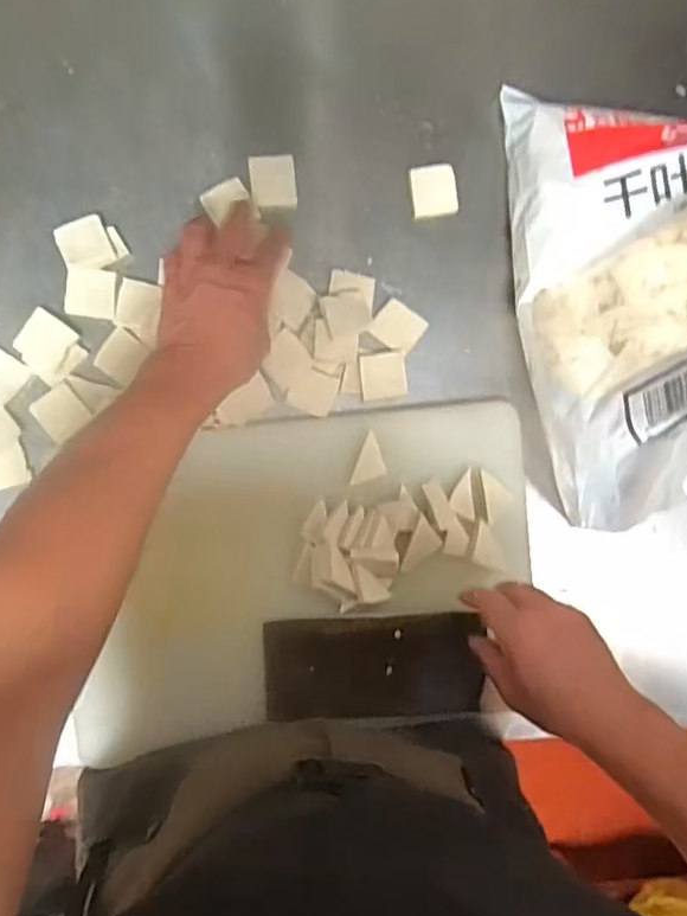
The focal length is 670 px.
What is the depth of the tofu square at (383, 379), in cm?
62.7
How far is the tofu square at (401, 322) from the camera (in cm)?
62.9
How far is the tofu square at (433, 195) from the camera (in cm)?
62.2
